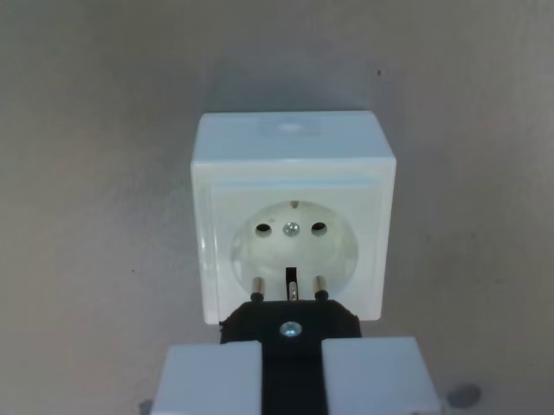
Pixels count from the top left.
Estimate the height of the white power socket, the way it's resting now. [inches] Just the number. 2.0
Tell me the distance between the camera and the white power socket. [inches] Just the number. 6.0
